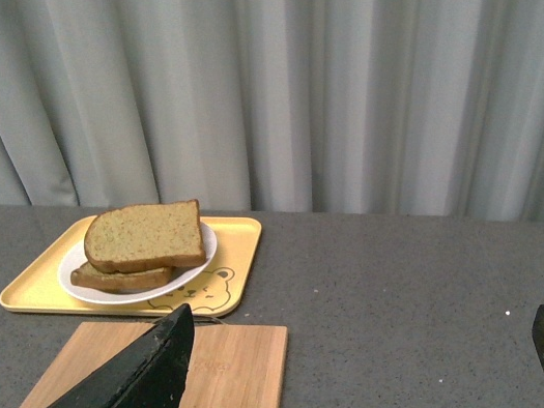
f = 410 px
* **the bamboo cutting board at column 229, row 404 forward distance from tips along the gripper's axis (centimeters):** 16
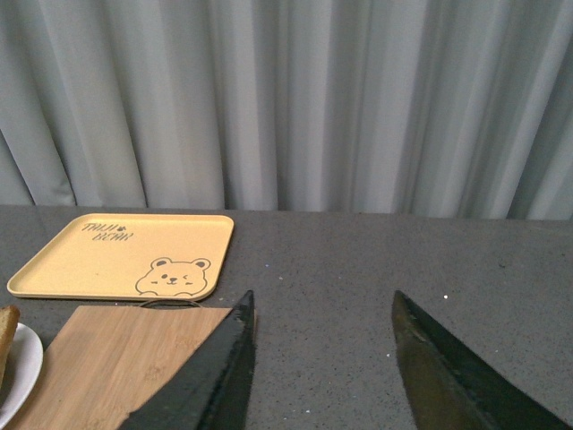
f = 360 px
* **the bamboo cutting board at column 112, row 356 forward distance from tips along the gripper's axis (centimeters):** 20
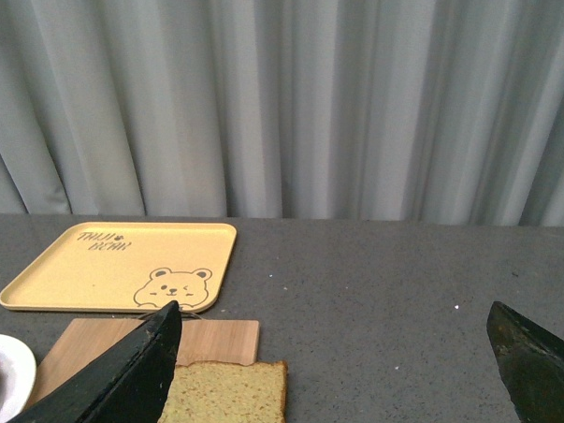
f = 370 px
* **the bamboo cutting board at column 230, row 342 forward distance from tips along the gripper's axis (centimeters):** 24
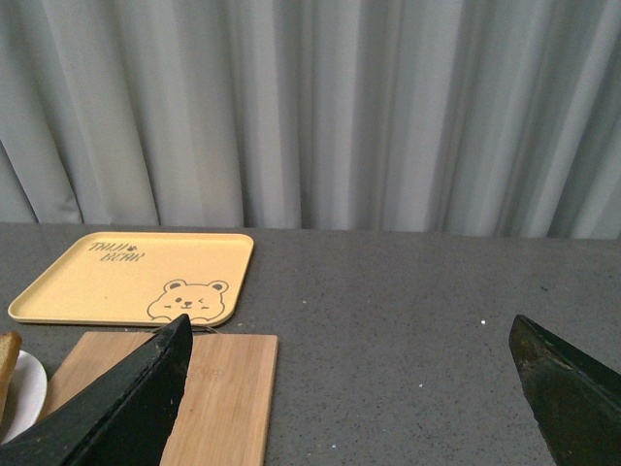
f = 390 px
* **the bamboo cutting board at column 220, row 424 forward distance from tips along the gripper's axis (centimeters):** 15
